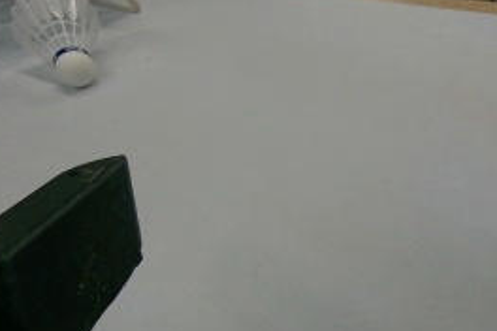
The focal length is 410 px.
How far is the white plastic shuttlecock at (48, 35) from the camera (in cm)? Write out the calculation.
Physical span ~ 5.8 cm
Opposite edges: (15, 33), (94, 39)
Apparent span = sqrt((94 - 15)**2 + (39 - 33)**2) = 79 px
Depth = focal length * physical span / apparent span = 410 * 5.8 / 79 = 30.1 cm
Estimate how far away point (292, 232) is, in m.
0.183
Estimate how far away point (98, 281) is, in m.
0.072
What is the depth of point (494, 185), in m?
0.197
